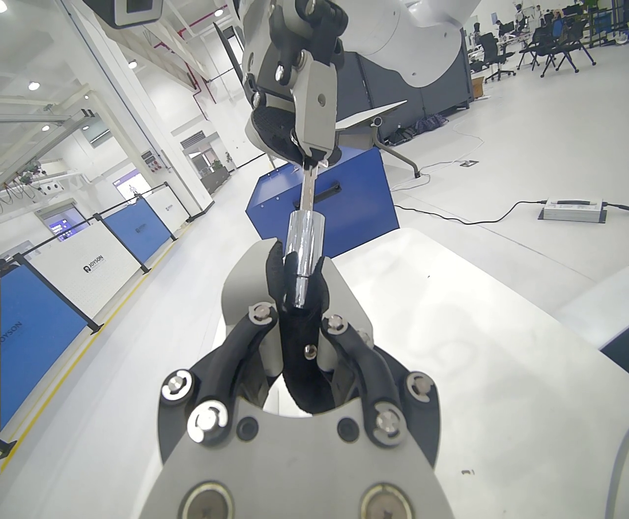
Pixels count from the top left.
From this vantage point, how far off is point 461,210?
about 1644 millimeters
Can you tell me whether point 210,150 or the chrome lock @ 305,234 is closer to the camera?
the chrome lock @ 305,234
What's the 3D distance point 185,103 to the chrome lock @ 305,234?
about 8261 millimeters
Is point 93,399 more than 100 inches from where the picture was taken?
no
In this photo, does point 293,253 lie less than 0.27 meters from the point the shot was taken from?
yes
